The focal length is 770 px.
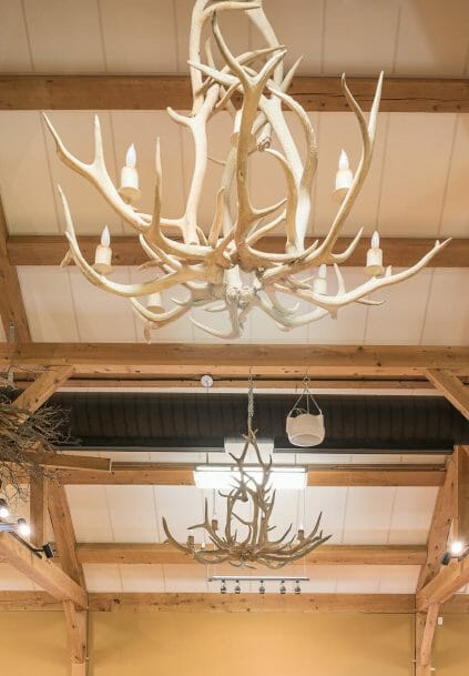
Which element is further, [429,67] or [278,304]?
[429,67]

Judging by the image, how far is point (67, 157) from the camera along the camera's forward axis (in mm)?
2615

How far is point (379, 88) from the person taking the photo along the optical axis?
8.57 feet

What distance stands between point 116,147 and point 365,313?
2.67 meters

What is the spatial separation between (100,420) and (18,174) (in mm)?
2634

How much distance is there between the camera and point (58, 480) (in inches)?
369

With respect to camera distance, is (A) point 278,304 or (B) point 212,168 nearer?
(A) point 278,304

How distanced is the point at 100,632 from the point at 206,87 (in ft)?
31.3

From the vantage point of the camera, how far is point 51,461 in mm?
7391

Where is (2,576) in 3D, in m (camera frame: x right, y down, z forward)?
(-3.30, 3.40, 10.98)

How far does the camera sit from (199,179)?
10.4ft

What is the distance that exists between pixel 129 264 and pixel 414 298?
252cm

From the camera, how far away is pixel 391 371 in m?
7.08

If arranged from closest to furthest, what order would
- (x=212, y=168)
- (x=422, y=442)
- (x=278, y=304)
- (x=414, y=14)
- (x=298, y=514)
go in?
1. (x=278, y=304)
2. (x=414, y=14)
3. (x=212, y=168)
4. (x=422, y=442)
5. (x=298, y=514)

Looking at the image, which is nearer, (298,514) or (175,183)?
(175,183)

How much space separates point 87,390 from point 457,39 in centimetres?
508

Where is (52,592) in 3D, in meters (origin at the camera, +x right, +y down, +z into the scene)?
(-2.31, 3.23, 9.80)

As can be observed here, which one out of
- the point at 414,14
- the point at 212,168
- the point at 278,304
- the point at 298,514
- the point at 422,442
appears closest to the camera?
the point at 278,304

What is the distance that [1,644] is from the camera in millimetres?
10992

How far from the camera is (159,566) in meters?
10.8

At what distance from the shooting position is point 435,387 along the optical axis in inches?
304

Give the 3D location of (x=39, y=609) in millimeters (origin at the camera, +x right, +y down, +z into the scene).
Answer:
(-2824, 3931, 11141)

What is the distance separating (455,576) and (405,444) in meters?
2.28
